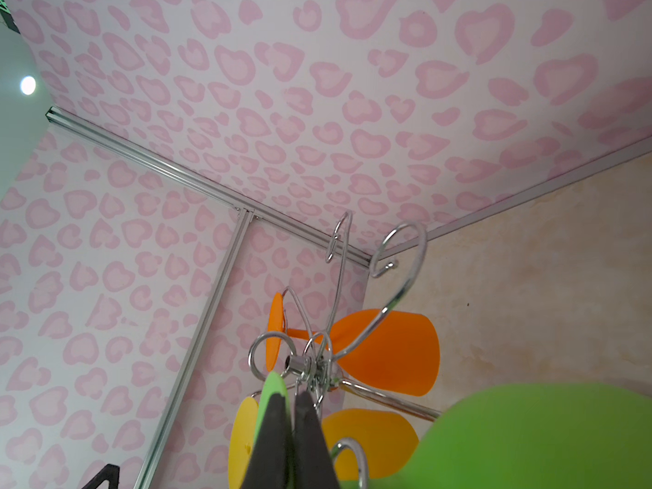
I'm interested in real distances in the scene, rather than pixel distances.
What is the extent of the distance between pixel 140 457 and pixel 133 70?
776 millimetres

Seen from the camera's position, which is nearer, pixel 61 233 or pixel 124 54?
pixel 124 54

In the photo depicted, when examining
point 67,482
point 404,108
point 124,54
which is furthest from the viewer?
point 67,482

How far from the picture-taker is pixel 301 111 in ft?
1.783

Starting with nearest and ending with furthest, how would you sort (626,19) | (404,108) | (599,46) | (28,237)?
1. (626,19)
2. (599,46)
3. (404,108)
4. (28,237)

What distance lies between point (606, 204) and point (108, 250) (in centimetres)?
93.7

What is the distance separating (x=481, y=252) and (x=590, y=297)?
0.591 ft

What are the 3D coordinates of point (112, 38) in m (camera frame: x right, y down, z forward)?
(-0.383, -0.346, 0.500)

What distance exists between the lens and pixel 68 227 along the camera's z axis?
0.687m

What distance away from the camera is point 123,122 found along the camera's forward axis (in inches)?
27.51

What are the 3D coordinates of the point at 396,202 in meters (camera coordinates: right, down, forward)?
(0.149, -0.087, 0.704)

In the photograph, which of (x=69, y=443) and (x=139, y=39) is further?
(x=69, y=443)

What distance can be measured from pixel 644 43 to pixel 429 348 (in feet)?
1.185

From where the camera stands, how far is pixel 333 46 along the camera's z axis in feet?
1.405

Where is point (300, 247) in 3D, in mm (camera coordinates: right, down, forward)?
(-82, 7, 933)

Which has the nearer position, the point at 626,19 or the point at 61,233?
the point at 626,19

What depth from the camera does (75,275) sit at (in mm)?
674

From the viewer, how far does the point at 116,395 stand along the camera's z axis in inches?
26.04

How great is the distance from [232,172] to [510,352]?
65.8cm

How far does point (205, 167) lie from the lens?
2.572ft

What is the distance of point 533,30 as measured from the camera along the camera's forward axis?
36.2 cm

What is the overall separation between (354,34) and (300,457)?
455 mm

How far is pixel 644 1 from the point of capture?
12.70 inches
